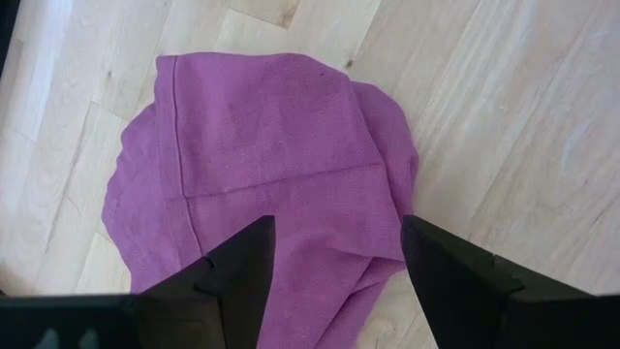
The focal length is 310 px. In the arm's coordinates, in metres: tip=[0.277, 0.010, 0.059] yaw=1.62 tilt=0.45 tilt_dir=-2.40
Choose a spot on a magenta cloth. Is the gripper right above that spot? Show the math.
Magenta cloth: pixel (262, 166)
Where the gripper would land: (362, 214)
Offset right in the image ~ -0.052 m
Offset up in the image ~ 0.025 m
Image right, in the arm's axes = (cos(yaw), sin(yaw)) = (cos(1.62), sin(1.62)) = (-0.049, 0.999)
Image up, in the arm's axes = (-sin(yaw), cos(yaw)) = (-0.999, -0.049)
Move = offset right * image right + offset up * image up = -0.052 * (-0.049, 0.999) + 0.025 * (-0.999, -0.049) = (-0.022, -0.053) m
New position = tip + move = (0.277, 0.010) + (-0.022, -0.053) = (0.255, -0.043) m
Distance to move = sqrt((-0.022)**2 + (-0.053)**2) = 0.057 m
Lined up (within 0.02 m)? 0.057 >= 0.02, so no
